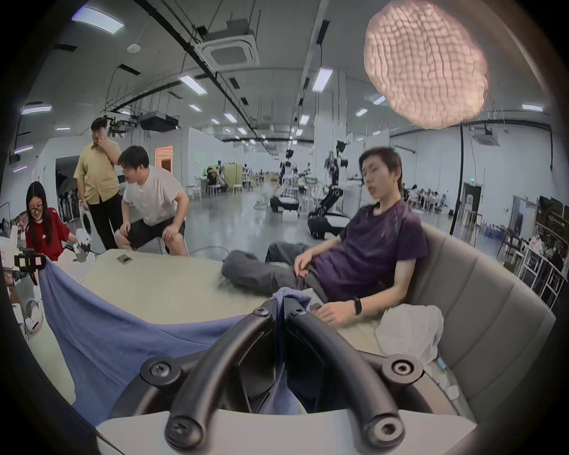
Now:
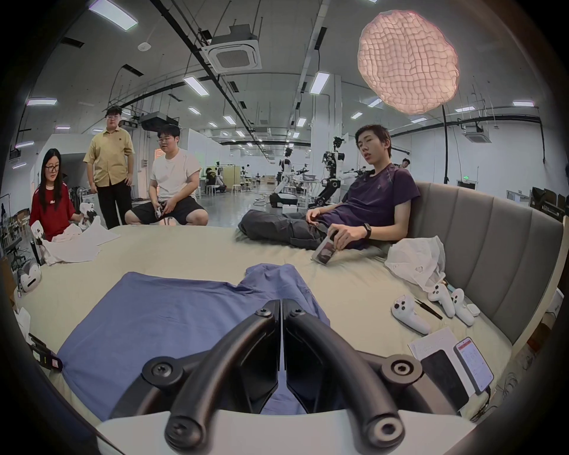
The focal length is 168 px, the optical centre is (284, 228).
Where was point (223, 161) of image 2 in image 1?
[225, 159]
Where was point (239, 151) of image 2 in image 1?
[242, 147]
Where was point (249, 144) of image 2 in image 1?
[252, 141]
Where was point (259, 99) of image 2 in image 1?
[261, 96]
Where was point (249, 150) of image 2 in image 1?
[252, 146]
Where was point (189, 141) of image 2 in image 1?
[189, 140]
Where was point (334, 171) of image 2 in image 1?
[337, 179]
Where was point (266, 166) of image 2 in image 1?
[270, 162]
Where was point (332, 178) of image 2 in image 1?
[335, 185]
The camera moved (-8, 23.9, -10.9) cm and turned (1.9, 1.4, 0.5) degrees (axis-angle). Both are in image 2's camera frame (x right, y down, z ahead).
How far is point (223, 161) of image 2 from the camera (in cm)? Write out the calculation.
In image 1: (225, 159)
Lens distortion: too large to triangulate
Depth ≈ 681.9 cm
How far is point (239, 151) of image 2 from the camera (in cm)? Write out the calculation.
In image 1: (242, 147)
Lens distortion: too large to triangulate
Depth ≈ 681.6 cm
